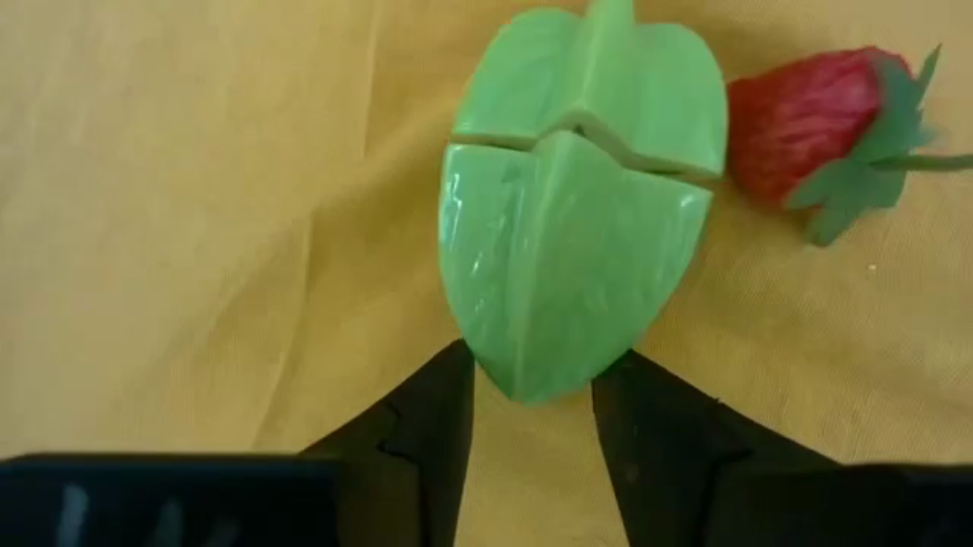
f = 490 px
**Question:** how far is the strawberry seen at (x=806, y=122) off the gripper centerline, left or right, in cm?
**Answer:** 4.8 cm right.

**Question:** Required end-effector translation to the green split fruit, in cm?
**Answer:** 0.4 cm right, then 3.9 cm up, then 1.8 cm back.

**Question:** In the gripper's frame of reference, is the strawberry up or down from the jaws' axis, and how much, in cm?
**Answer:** 5.2 cm up.

